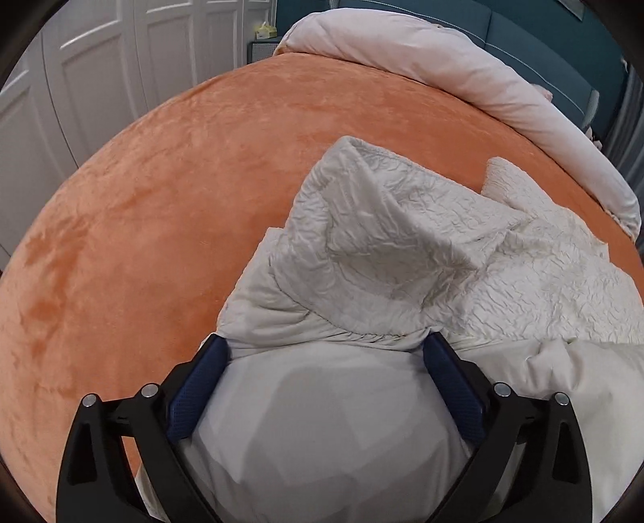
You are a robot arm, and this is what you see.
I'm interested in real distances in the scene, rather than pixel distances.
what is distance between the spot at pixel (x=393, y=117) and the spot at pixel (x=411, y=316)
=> About 33.2 centimeters.
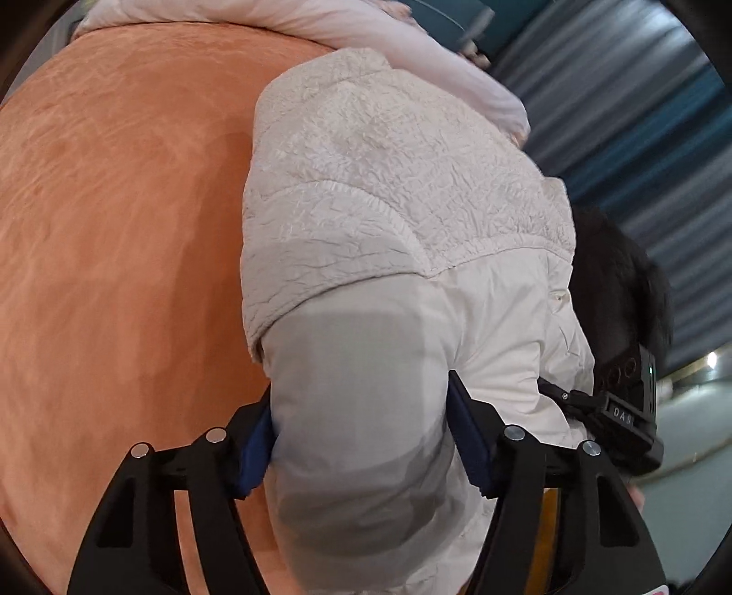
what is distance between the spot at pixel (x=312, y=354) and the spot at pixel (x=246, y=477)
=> About 4.3 centimeters.
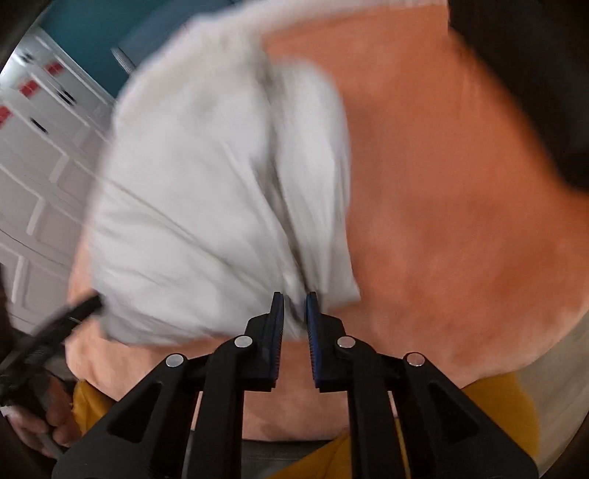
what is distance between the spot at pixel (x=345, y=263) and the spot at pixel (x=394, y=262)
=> About 4.6 centimeters.
